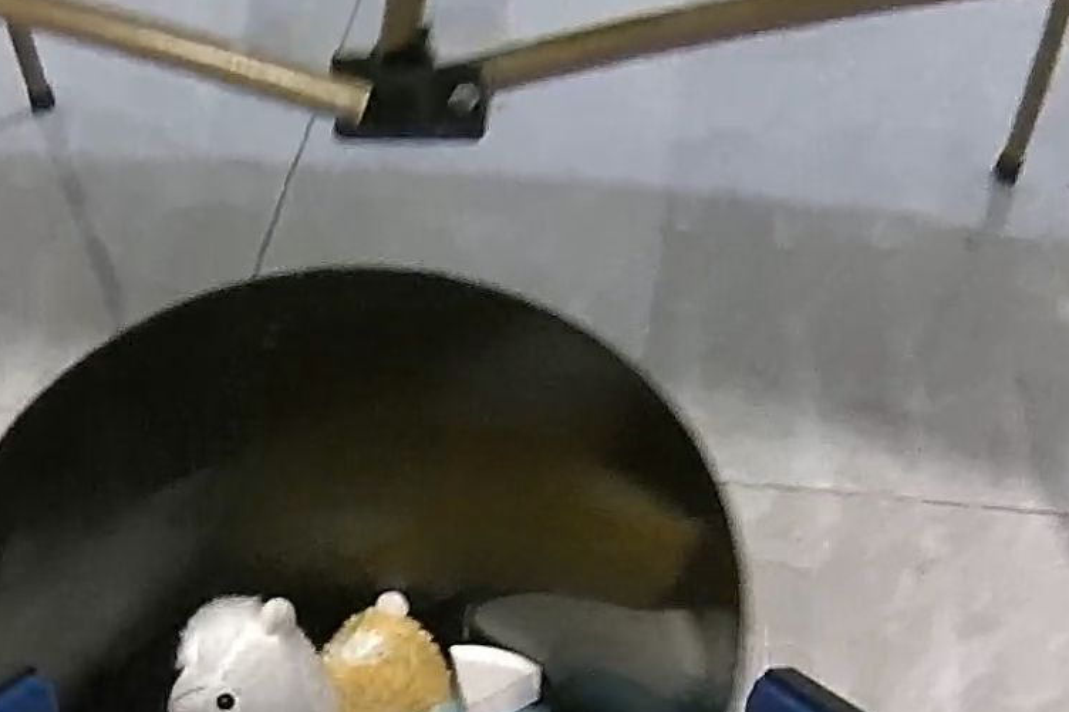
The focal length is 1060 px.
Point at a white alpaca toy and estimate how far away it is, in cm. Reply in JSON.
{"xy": [246, 682], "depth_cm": 39.0}
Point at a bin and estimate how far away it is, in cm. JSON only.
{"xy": [61, 540], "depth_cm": 32.9}
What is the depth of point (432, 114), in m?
0.319
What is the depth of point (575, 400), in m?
0.324
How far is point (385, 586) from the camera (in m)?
0.470
